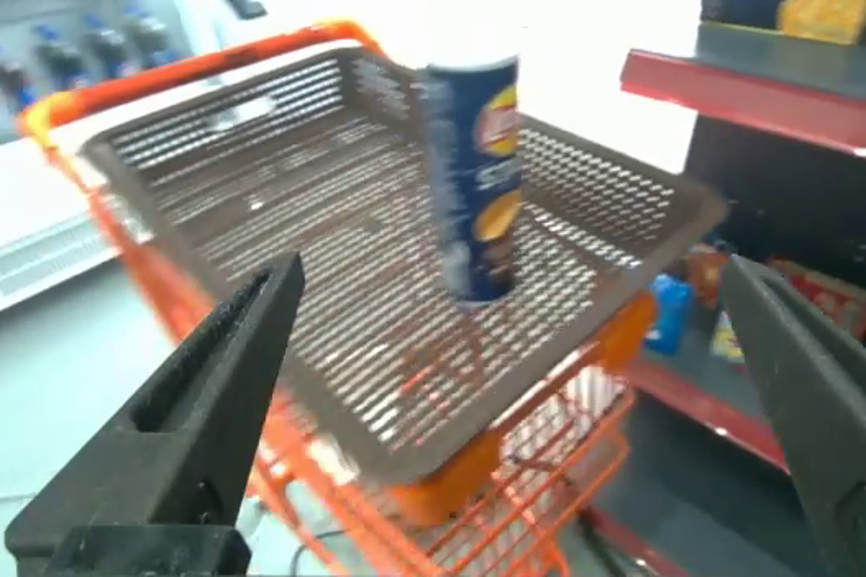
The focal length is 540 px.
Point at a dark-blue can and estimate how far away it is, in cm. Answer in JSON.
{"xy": [471, 92], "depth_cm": 32.7}
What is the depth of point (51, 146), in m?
0.51
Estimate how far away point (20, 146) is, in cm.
127.6
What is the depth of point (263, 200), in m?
0.60
